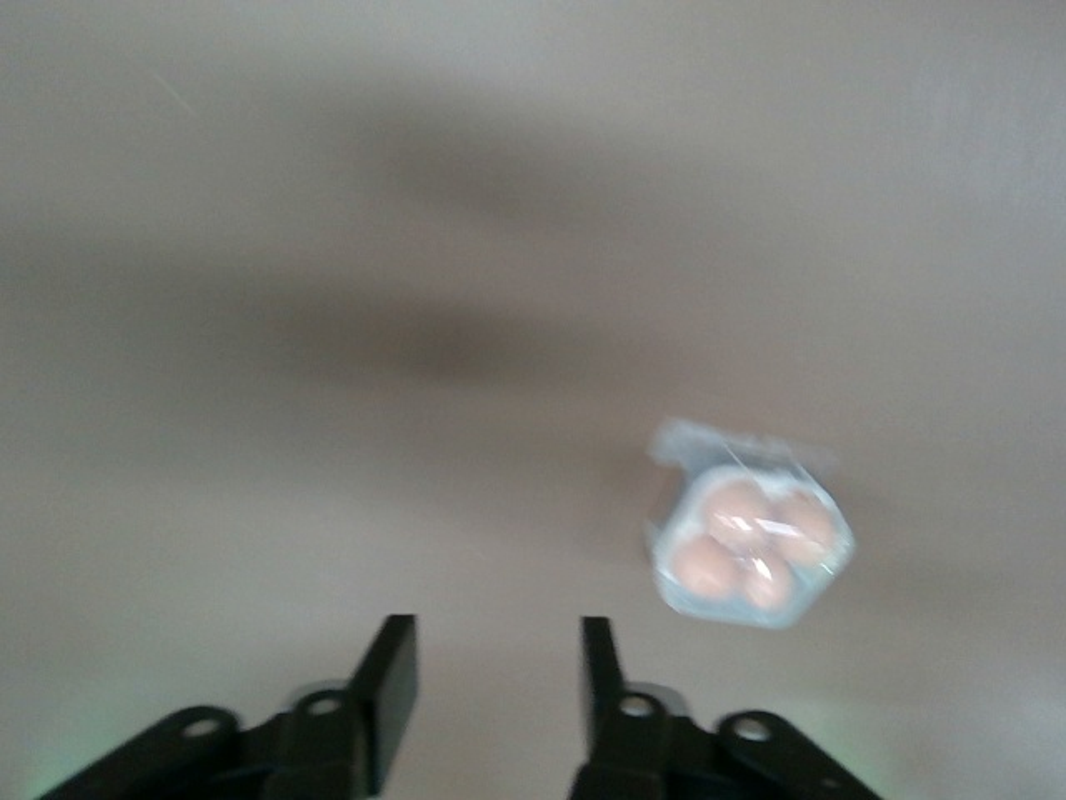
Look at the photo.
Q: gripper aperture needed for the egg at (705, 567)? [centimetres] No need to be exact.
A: 4 centimetres
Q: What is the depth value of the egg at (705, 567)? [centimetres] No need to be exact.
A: 41 centimetres
